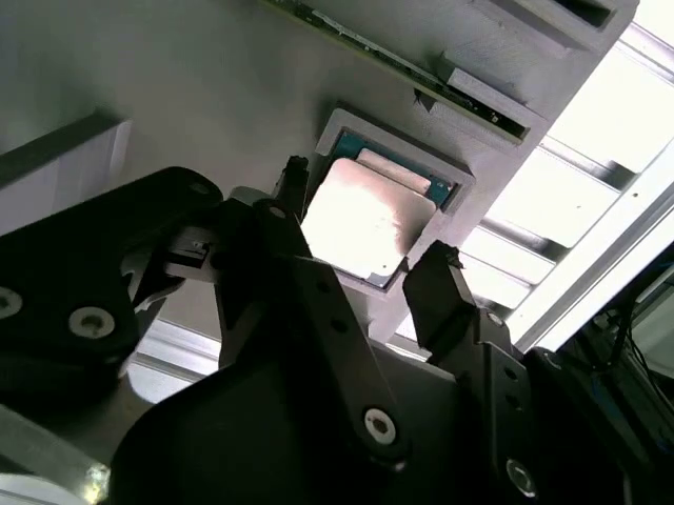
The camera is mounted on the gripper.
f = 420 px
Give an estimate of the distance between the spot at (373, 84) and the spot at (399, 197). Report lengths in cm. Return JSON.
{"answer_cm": 4.1}
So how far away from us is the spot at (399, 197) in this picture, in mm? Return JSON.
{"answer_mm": 153}
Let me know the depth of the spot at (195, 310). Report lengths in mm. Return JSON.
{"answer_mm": 206}
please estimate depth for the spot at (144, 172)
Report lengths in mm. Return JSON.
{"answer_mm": 169}
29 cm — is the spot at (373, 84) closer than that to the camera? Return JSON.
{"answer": true}
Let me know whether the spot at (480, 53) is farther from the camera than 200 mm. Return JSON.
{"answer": false}
